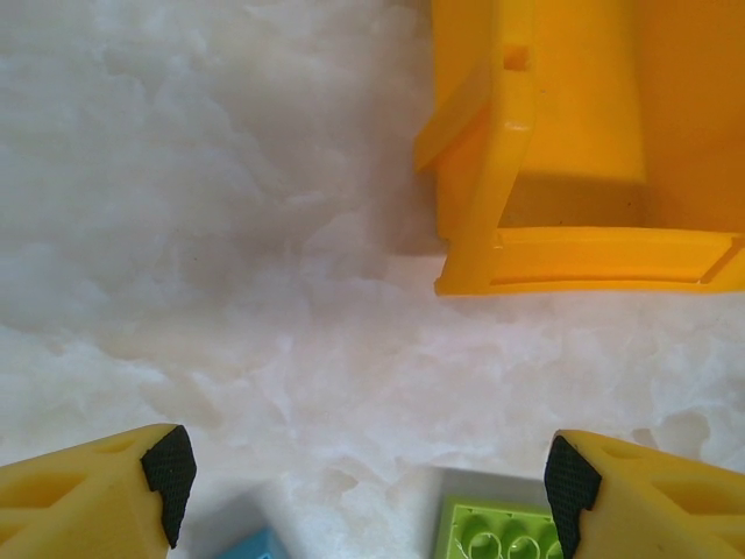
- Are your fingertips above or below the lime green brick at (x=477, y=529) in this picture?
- Above.
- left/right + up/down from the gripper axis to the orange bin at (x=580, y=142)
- Right 9.3 cm and up 4.0 cm.
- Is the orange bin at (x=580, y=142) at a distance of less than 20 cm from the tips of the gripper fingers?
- Yes.
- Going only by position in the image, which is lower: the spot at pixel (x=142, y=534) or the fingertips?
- The spot at pixel (x=142, y=534).
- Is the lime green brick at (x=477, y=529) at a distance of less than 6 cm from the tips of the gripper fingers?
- No.
